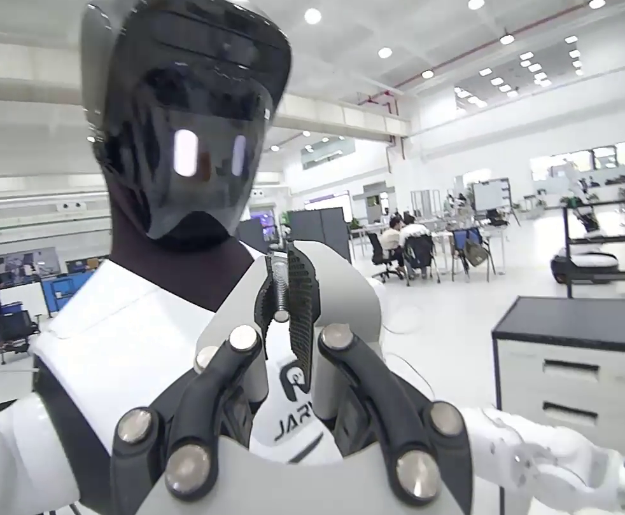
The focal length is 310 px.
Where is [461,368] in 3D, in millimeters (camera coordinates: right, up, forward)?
(1167, -888, 2380)

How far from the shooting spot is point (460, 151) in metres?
6.563

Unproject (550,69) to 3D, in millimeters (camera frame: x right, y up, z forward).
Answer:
(4300, 3413, 5336)

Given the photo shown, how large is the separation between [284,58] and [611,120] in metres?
7.067

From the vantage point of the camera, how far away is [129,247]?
29.5cm

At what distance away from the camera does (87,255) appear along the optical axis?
215.23 inches

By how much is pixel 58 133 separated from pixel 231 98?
635.9cm

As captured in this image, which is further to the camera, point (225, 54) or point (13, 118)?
point (13, 118)

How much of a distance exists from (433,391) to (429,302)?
6.223 feet

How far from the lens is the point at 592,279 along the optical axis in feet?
7.543

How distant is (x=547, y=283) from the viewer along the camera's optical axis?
3638 millimetres

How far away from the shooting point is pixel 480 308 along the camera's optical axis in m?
3.401

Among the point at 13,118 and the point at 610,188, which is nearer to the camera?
the point at 13,118

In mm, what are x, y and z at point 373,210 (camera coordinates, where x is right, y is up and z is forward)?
(1241, 982, 6620)

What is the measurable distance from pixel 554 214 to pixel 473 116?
2.576 meters

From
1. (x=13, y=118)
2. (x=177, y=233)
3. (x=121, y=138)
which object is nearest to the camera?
(x=121, y=138)

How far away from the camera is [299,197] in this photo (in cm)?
643.1

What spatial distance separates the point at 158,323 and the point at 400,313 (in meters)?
3.661

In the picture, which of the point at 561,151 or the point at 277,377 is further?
the point at 561,151

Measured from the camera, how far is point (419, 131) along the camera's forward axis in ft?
23.007

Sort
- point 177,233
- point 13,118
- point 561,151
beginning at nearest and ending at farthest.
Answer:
point 177,233 → point 13,118 → point 561,151

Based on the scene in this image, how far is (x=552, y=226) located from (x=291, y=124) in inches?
192.50

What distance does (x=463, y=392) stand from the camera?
6.856 feet
